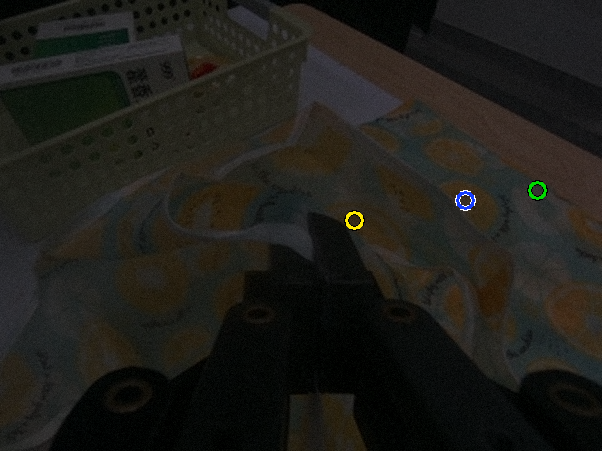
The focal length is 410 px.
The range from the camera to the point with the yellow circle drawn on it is 0.304m.
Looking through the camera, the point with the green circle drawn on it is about 0.323m away.
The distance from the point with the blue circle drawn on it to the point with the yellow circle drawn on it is 0.086m.
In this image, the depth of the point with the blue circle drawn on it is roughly 0.317m.
